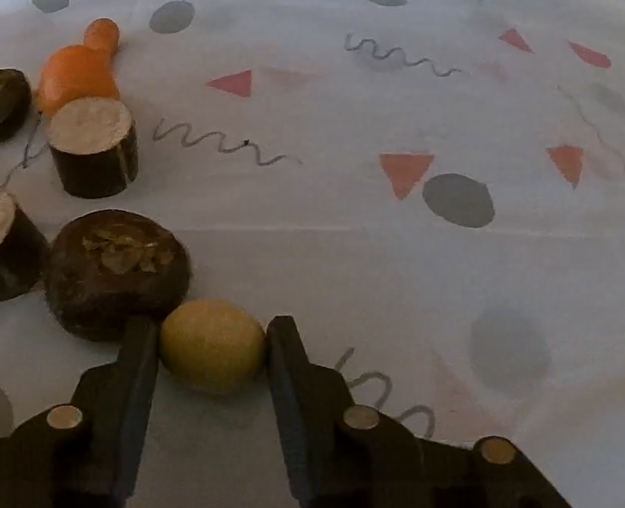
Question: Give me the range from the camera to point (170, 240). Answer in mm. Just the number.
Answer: 133

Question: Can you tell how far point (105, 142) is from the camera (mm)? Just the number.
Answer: 151

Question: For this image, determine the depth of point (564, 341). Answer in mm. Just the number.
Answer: 139

